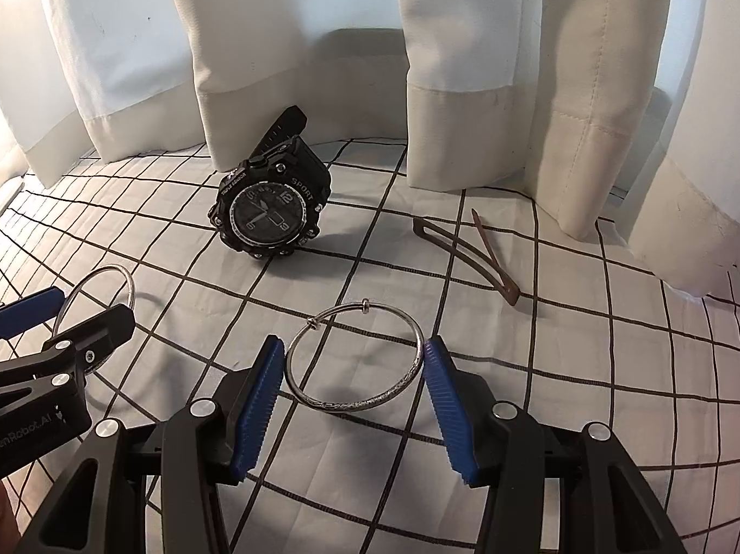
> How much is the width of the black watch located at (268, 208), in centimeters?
6 centimeters
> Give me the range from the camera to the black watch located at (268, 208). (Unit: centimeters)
16 centimeters
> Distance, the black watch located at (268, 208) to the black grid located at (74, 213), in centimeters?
26 centimeters
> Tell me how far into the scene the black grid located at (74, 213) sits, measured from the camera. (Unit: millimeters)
250 millimeters
